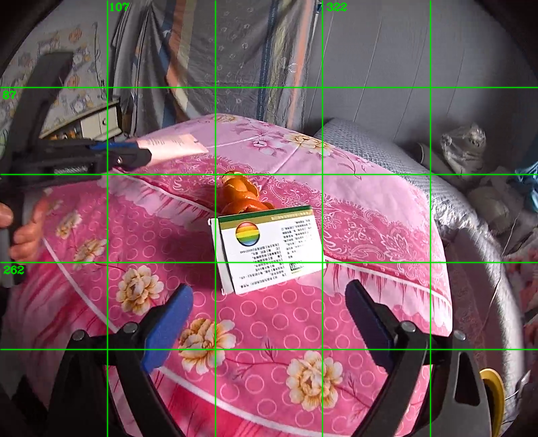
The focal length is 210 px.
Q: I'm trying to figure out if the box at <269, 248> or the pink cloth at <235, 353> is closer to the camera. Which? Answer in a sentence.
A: Between the box at <269, 248> and the pink cloth at <235, 353>, the lens is nearest to the pink cloth.
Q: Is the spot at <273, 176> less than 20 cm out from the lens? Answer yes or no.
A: no
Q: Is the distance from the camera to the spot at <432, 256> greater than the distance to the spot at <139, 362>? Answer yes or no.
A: yes
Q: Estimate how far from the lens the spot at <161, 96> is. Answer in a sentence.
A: From the viewpoint of this photo, the spot at <161, 96> is 138.3 cm away.
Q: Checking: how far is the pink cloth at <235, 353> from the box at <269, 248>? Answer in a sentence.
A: distance from the pink cloth at <235, 353> to the box at <269, 248> is roughly 9.3 cm
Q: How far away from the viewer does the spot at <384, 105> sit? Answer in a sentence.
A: The z-distance from the camera to the spot at <384, 105> is 133.4 cm.
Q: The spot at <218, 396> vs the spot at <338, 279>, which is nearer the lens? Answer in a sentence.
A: Between the spot at <218, 396> and the spot at <338, 279>, the one more in the foreground is the spot at <218, 396>.
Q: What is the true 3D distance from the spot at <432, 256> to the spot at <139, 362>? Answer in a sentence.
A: Taking depth into account, the spot at <432, 256> and the spot at <139, 362> are 36.4 cm apart.
